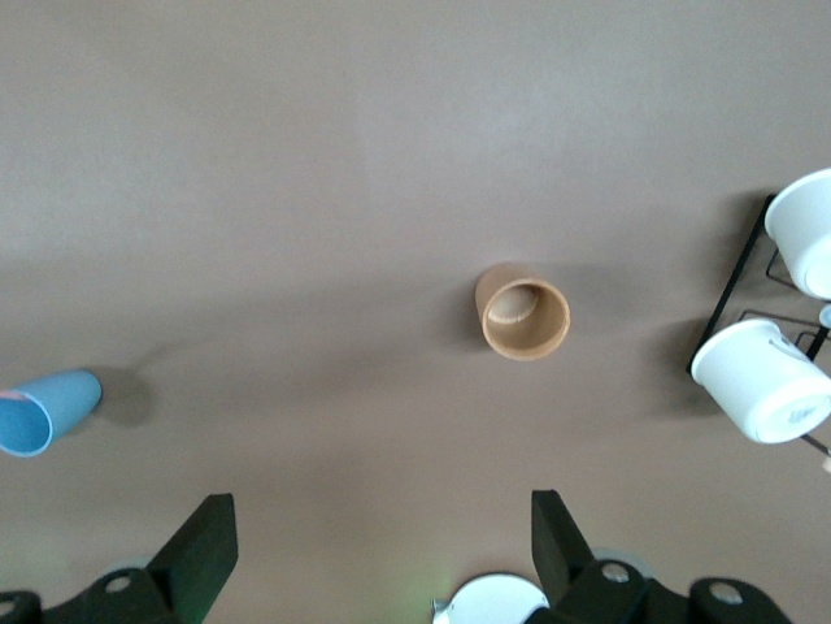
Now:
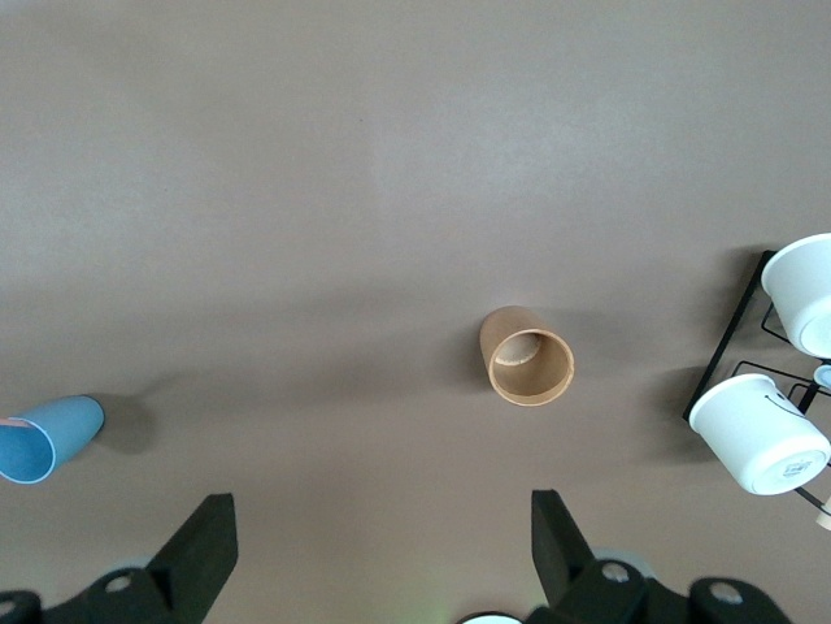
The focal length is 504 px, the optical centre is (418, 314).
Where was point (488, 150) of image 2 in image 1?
[477, 99]
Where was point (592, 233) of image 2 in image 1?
[588, 183]
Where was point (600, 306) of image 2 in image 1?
[598, 258]
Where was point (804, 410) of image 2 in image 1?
[812, 356]
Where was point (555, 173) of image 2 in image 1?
[547, 121]
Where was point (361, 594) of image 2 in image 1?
[367, 558]
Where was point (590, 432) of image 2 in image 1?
[591, 388]
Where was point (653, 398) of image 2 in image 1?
[655, 352]
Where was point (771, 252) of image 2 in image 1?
[774, 195]
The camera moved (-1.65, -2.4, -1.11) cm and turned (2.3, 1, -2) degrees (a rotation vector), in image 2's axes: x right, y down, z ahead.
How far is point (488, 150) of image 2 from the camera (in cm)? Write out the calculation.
Match in image 1: (477, 99)
Lens distortion: small
Without the rotation = (477, 99) rotated by (-2.3, -1, 2) degrees = (474, 125)
Shift in y = 125 - 150 = -25 px
Pixels from centre = 125 - 314 = -189 px
Depth = (focal length * move down - pixels from centre * move ahead) / shift = (504 * (-2.4) - (-189) * (-1.11)) / (-25) = (-1209.6 - 209.79) / (-25) = -1419.39 / (-25) = 56.8 cm
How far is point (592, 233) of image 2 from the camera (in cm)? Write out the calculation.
Match in image 1: (588, 183)
Lens distortion: small
Without the rotation = (588, 183) rotated by (-2.3, -1, 2) degrees = (581, 211)
Shift in y = 211 - 233 = -22 px
Pixels from centre = 211 - 314 = -103 px
Depth = (focal length * move down - pixels from centre * move ahead) / shift = (504 * (-2.4) - (-103) * (-1.11)) / (-22) = (-1209.6 - 114.33) / (-22) = -1323.93 / (-22) = 60.2 cm
